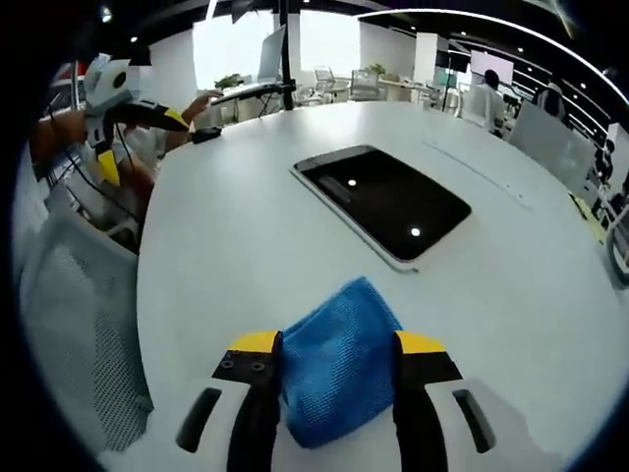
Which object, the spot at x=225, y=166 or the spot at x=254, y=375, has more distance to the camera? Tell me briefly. Probably the spot at x=225, y=166.
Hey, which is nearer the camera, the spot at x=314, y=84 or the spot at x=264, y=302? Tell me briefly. The spot at x=264, y=302.
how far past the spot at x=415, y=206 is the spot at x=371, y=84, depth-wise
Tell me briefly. 262.4cm behind.
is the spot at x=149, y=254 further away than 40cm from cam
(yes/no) no
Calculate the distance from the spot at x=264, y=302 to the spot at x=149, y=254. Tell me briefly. I get 18.9cm.
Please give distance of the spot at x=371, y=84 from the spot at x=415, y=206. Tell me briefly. I'd say 385.0cm.
